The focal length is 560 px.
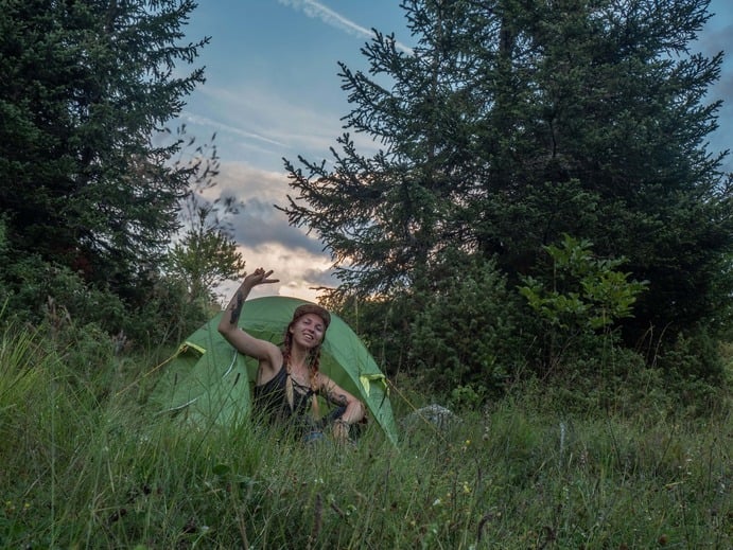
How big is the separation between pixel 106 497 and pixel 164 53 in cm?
1042

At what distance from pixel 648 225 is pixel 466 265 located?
2.53 m

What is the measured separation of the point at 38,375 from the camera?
2.89 m

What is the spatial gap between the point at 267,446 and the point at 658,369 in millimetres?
6617

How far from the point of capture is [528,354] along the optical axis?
7316 mm

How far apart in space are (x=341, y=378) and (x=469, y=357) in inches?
84.4

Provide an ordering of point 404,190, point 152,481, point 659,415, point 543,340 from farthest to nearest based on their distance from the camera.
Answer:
point 404,190, point 543,340, point 659,415, point 152,481

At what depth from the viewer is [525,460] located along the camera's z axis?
416 centimetres

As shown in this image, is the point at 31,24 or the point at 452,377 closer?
the point at 452,377

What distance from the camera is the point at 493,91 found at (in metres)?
9.05

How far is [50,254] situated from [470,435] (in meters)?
7.05

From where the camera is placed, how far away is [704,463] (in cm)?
406

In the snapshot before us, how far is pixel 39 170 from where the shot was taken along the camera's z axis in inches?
319

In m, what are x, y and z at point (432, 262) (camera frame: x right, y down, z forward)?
(1.09, -0.21, 9.24)

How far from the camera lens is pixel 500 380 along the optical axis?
689 centimetres

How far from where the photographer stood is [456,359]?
6828 mm

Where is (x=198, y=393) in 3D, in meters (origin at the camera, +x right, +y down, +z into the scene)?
(-1.15, 0.82, 3.84)

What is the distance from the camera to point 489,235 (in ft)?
29.1

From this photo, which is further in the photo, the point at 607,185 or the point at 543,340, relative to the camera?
the point at 607,185

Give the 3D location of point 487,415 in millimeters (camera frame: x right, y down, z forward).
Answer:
(855, 998, 3949)

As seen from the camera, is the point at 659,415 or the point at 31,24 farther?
the point at 31,24

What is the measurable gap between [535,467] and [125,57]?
9.17 metres

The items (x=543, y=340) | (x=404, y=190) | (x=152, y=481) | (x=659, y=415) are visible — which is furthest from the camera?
(x=404, y=190)
